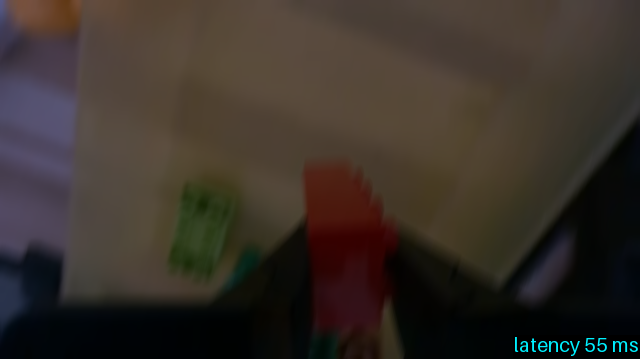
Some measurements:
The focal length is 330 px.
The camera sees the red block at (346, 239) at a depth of 7.9 cm.
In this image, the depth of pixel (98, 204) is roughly 21.9 cm.
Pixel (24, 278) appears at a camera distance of 24.4 cm.
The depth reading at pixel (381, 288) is 8.4 cm.
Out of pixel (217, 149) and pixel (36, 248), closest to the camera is pixel (217, 149).
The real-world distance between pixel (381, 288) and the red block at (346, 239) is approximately 1.8 cm.
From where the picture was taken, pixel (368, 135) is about 18.6 cm away.
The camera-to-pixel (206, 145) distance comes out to 19.6 cm.
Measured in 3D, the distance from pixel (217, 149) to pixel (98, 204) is 9.8 cm.
